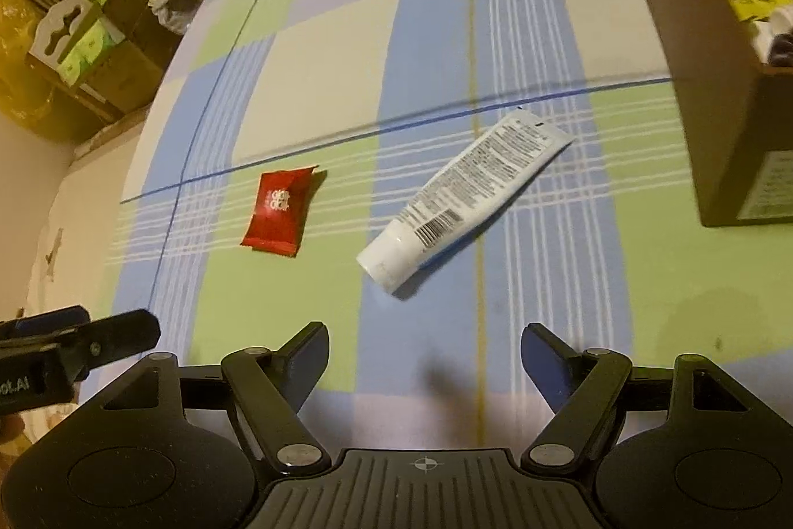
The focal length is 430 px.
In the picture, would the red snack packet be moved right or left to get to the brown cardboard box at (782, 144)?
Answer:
right
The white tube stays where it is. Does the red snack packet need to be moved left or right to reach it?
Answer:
right
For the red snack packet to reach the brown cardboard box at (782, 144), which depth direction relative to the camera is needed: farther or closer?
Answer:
closer
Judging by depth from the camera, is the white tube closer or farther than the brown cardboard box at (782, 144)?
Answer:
farther
